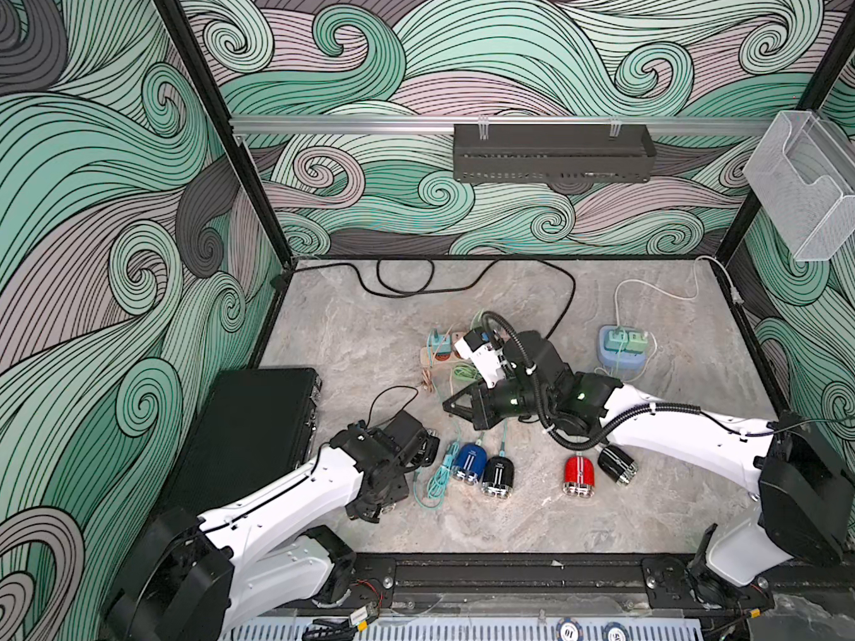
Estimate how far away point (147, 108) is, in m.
0.77
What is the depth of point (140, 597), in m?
0.42
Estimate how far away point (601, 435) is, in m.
0.55
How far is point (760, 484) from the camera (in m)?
0.45
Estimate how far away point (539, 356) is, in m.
0.59
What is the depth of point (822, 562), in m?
0.45
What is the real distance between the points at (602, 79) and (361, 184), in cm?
59.0
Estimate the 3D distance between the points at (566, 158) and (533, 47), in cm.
22.0
